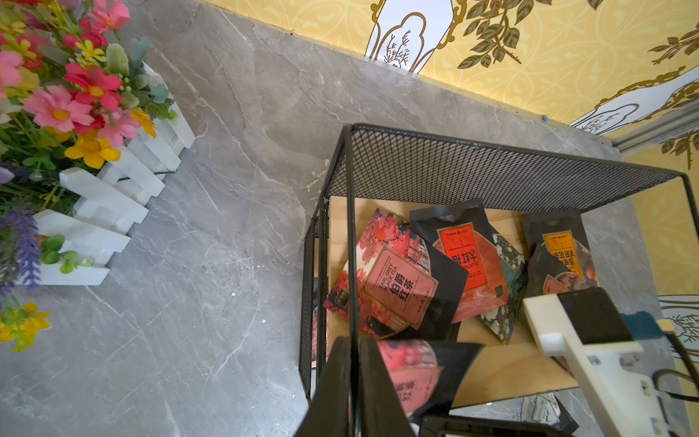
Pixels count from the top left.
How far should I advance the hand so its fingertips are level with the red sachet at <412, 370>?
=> Approx. 39 millimetres.
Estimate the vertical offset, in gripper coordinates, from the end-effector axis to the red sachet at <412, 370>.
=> Down by 74 millimetres.
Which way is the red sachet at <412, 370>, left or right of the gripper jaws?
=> Right.
